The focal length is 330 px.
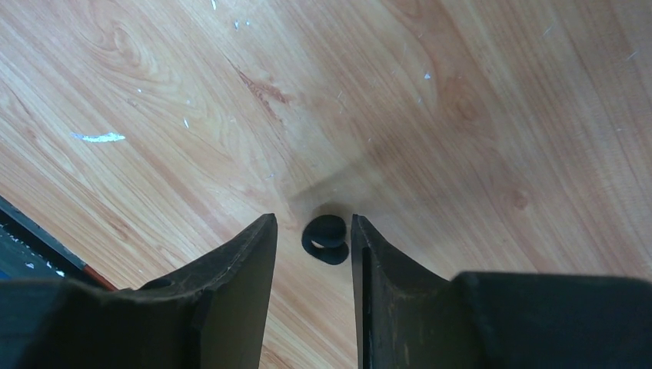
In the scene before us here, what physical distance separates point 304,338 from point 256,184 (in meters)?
0.122

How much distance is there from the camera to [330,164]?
146mm

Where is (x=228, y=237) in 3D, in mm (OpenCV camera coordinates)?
(-53, 31, 186)

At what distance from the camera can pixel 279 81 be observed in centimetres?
13.1

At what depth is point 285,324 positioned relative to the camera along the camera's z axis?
218 mm

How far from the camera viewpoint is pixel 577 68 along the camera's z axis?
0.105m

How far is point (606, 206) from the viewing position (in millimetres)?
126

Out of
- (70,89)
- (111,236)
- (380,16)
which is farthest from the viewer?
(111,236)

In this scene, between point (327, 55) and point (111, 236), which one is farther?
point (111, 236)

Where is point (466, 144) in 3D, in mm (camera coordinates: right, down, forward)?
(55, -15, 126)

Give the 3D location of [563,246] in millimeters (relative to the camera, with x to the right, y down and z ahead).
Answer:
(103, 27, 139)

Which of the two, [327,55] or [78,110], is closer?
[327,55]

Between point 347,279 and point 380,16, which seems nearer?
point 380,16

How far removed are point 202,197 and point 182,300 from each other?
5.03 inches

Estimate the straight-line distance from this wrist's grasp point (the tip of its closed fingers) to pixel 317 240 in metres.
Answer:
0.018

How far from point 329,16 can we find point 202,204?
0.378 ft

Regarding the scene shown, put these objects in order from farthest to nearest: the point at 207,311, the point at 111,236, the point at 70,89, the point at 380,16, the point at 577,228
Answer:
1. the point at 111,236
2. the point at 70,89
3. the point at 577,228
4. the point at 380,16
5. the point at 207,311

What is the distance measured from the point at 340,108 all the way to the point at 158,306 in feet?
0.332

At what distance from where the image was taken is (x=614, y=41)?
99 mm

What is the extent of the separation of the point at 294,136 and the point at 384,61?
49mm

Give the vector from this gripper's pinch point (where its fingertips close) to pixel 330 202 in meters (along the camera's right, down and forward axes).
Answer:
(0.009, -0.009, 0.007)

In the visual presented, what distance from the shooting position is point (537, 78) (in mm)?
109

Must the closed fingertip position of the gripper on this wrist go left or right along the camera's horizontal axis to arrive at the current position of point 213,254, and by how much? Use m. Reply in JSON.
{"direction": "left", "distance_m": 0.026}

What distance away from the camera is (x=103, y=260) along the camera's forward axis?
23.0 centimetres

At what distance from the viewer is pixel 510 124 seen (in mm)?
119

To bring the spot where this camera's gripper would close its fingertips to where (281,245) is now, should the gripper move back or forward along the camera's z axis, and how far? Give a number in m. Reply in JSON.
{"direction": "forward", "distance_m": 0.030}

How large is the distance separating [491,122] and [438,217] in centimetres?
4.7
